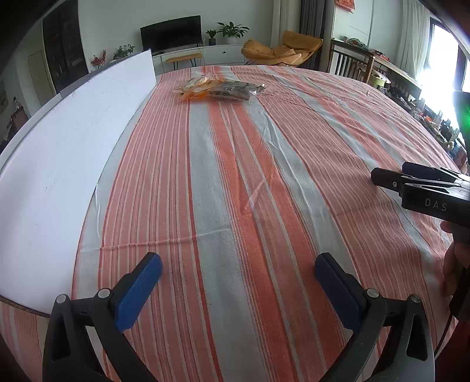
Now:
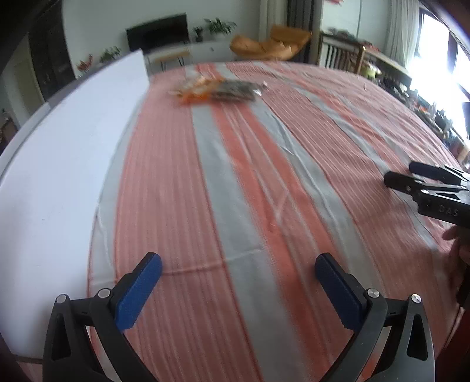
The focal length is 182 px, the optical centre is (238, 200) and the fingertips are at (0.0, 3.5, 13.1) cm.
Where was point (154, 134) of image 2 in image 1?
[153, 126]
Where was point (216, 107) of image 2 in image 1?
[213, 105]
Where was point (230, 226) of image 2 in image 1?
[205, 206]
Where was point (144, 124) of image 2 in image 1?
[145, 118]
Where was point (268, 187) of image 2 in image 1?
[247, 175]
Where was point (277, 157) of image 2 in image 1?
[260, 149]
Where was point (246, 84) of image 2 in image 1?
[244, 84]
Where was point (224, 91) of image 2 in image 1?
[222, 91]
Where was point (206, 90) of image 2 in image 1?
[205, 89]
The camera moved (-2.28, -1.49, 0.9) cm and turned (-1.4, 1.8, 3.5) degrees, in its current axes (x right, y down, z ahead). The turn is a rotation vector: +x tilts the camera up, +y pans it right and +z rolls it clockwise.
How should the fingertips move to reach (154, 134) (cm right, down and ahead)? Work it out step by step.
In image 1: (153, 126)
Lens distortion: too large to triangulate
Depth ≈ 19.2 cm
Right of the camera ≈ -10.1 cm
Down from the camera ≈ -8.0 cm
From the fingertips = (right, down, depth) − fingertips = (-10.1, -8.0, 19.2) − (0.0, 3.5, 13.1) = (-10.1, -11.5, 6.1) cm
If I closed now, would that point be between the fingertips? no
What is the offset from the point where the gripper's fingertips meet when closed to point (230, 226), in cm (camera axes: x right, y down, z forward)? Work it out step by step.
In image 1: (205, 206)
Lens distortion: small
Without the rotation = (205, 206) rotated by (1.4, -1.8, -3.5) degrees = (199, 204)
Disparity in x = 199 − 230 = -31 px
Pixels from centre = 199 − 238 = -39 px
Depth = (focal length × move right − pixels from centre × move ahead) / disparity = (182 × (-2.28) − (-39) × 0.9) / (-31) = (-414.96 − (-35.1)) / (-31) = -379.86 / (-31) = 12.3 cm
Right of the camera = (x − centre x) × depth / focal length = (230 − 238) × 12.3 / 182 = -0.5 cm
Down from the camera = (y − centre y) × depth / focal length = (226 − 200) × 12.3 / 182 = 1.8 cm
From the fingertips = (right, down, depth) − fingertips = (-0.5, 1.8, 12.3) − (0.0, 3.5, 13.1) = (-0.5, -1.7, -0.8) cm
If I closed now, would that point be between the fingertips? no
